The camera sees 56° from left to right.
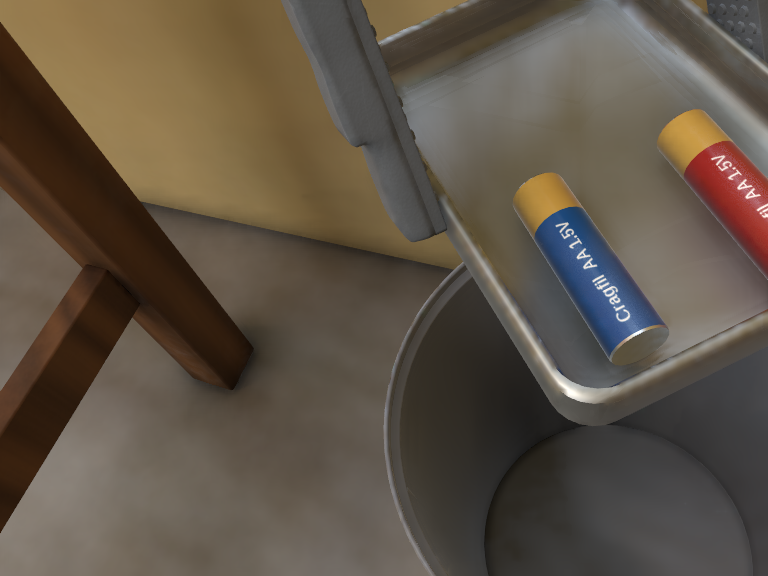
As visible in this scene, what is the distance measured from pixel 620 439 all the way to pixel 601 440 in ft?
0.049

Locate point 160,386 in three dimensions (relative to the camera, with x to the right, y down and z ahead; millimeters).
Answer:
(-218, 96, 713)

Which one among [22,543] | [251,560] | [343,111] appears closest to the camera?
[343,111]

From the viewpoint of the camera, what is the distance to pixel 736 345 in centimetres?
14.9

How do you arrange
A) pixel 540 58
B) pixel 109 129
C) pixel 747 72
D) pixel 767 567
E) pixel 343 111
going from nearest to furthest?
pixel 343 111 < pixel 747 72 < pixel 540 58 < pixel 767 567 < pixel 109 129

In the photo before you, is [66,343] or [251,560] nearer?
[66,343]

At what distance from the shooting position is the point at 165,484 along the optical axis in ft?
2.154

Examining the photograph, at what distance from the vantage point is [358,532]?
0.598m

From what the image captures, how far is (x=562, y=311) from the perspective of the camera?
0.571ft

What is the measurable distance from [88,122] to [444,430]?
1.687ft

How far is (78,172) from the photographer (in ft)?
1.518

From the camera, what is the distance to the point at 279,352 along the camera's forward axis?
27.76 inches

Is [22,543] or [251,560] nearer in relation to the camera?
[251,560]

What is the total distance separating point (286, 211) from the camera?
2.427 ft

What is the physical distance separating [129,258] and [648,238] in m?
0.423

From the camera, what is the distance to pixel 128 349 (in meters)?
0.745

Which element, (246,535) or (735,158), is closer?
(735,158)

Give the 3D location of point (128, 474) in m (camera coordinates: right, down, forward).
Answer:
(-0.235, 0.171, 0.670)

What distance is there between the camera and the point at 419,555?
1.035 ft

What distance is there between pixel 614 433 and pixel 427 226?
0.469m

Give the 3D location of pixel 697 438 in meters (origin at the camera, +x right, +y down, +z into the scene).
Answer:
(0.235, 0.113, 0.547)

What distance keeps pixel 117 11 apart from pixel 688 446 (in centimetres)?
55.8

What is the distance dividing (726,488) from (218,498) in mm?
414
